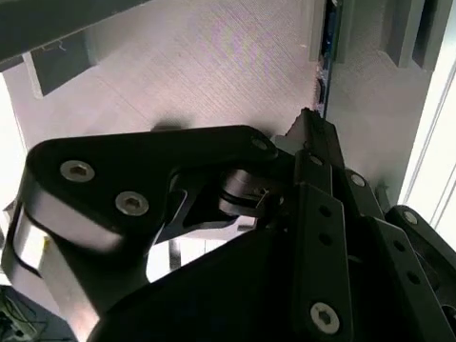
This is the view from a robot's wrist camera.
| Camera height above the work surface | 17 cm. |
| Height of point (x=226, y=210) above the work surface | 9 cm. |
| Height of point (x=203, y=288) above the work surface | 13 cm. |
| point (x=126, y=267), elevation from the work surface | 12 cm. |
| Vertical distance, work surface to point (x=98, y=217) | 12 cm. |
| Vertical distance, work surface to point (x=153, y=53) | 0 cm. |
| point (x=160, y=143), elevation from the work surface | 9 cm. |
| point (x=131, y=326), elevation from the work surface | 14 cm. |
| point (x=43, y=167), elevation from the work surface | 11 cm. |
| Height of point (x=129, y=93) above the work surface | 0 cm. |
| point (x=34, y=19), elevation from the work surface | 9 cm. |
